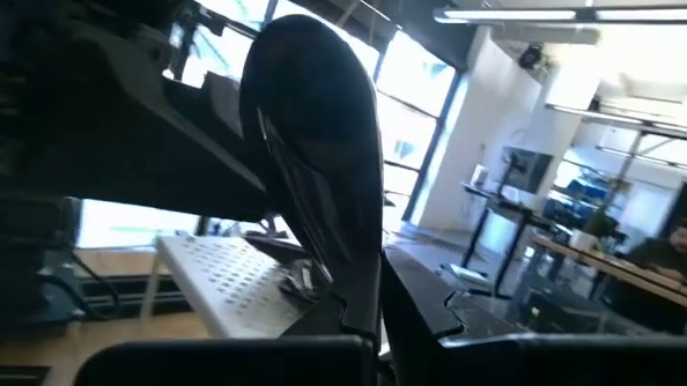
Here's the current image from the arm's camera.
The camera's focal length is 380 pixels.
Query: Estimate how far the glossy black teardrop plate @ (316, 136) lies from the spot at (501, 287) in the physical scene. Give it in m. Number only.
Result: 3.8
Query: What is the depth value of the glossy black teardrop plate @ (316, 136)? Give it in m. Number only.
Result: 0.1
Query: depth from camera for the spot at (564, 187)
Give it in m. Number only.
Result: 4.7
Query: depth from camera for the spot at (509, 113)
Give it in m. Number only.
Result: 5.2
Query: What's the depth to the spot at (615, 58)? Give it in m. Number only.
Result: 4.2
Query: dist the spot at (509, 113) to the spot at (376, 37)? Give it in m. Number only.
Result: 2.4
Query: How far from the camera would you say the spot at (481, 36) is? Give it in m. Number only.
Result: 4.7
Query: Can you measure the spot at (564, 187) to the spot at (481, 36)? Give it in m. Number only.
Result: 2.2
